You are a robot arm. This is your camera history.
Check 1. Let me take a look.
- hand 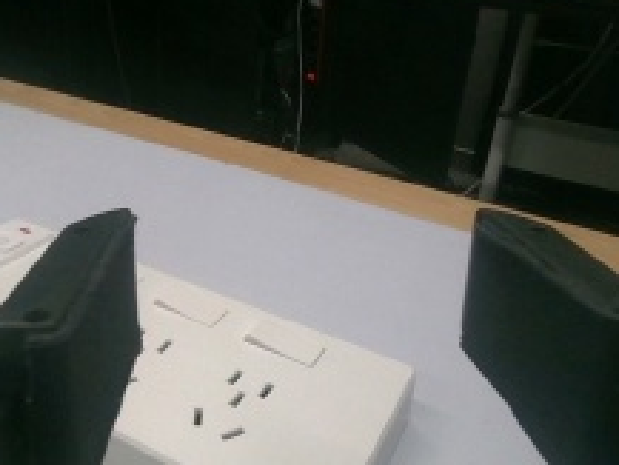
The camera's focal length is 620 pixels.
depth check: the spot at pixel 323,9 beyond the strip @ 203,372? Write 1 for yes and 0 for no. 1
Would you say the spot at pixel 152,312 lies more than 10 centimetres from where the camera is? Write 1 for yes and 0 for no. 1
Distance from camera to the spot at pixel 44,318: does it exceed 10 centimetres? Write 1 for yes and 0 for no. 0
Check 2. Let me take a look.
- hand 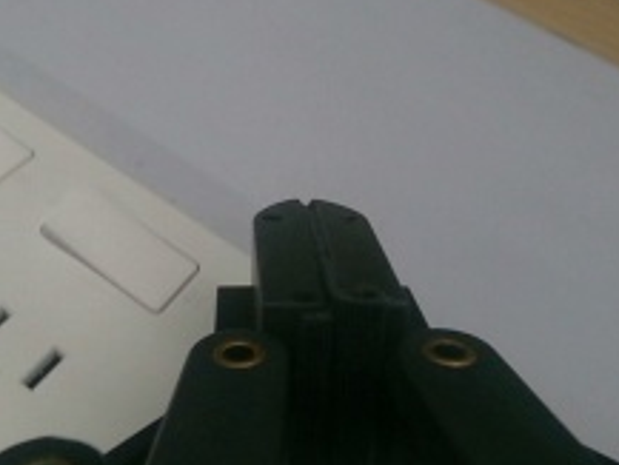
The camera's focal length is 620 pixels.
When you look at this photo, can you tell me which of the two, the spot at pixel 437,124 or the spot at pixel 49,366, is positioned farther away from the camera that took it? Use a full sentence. As for the spot at pixel 437,124 and the spot at pixel 49,366, the farther away is the spot at pixel 437,124.
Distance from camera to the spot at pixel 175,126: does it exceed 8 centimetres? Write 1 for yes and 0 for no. 1
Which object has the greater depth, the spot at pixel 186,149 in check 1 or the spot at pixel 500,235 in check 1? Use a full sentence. Depth comparison of the spot at pixel 186,149 in check 1 and the spot at pixel 500,235 in check 1: the farther is the spot at pixel 186,149 in check 1.
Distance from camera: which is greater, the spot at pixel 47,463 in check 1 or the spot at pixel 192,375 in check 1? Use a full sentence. As for the spot at pixel 47,463 in check 1 and the spot at pixel 192,375 in check 1, the farther away is the spot at pixel 192,375 in check 1.
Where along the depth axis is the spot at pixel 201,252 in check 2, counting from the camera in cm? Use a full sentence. The spot at pixel 201,252 in check 2 appears at a camera distance of 12.1 centimetres.
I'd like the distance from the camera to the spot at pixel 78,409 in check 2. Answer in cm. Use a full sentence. The distance from the camera to the spot at pixel 78,409 in check 2 is 9.8 centimetres.
